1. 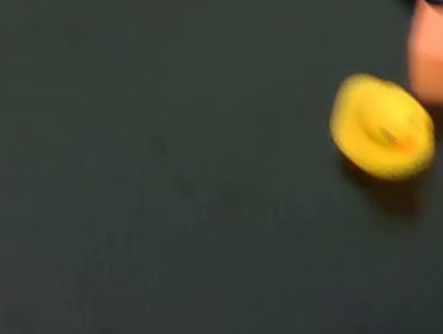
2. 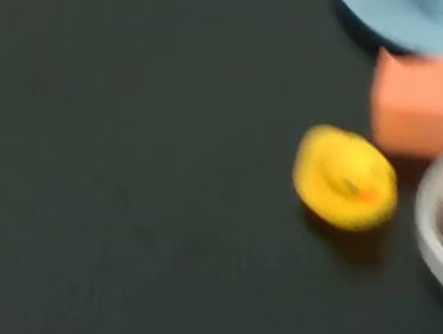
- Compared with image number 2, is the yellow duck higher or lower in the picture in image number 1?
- Higher.
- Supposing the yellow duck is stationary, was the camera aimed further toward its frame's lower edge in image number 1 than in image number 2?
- Yes.
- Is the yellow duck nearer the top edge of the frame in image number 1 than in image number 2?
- Yes.
